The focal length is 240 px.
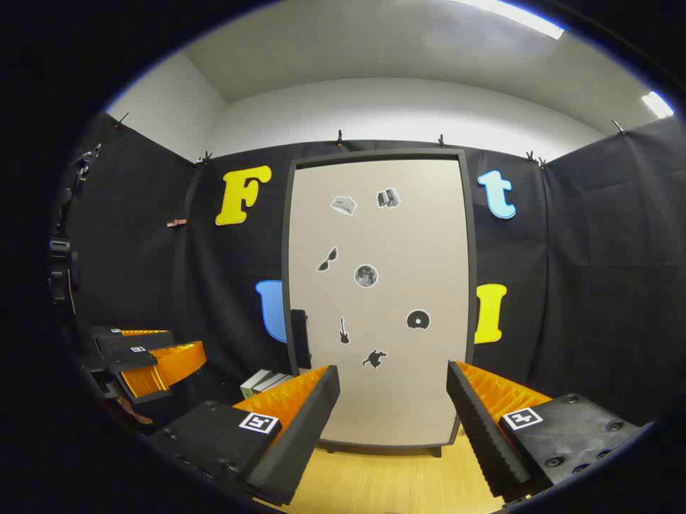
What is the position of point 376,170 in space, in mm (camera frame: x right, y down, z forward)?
(68, -215, 465)

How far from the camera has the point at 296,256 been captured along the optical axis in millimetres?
489

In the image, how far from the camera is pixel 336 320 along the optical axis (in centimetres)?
46.5

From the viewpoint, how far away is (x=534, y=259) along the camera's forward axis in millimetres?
840

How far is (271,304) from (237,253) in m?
0.31

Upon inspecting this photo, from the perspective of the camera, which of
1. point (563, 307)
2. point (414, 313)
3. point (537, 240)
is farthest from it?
point (537, 240)

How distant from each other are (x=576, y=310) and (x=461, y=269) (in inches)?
33.40

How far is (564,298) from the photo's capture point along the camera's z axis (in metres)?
0.68

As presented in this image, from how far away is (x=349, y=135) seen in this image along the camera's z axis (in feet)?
3.53

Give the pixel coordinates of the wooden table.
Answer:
[386, 482]

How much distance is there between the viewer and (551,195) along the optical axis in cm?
79.4

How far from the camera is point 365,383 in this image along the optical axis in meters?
0.45

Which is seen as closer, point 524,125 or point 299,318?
point 299,318

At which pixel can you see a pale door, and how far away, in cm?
(380,300), 45.1 cm

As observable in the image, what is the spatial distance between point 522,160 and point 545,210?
36.5 centimetres

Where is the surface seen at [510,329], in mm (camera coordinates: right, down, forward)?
(809, 414, 849)

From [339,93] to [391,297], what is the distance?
1419 mm

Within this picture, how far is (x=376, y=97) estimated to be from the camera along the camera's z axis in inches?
42.73

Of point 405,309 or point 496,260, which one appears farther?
point 496,260
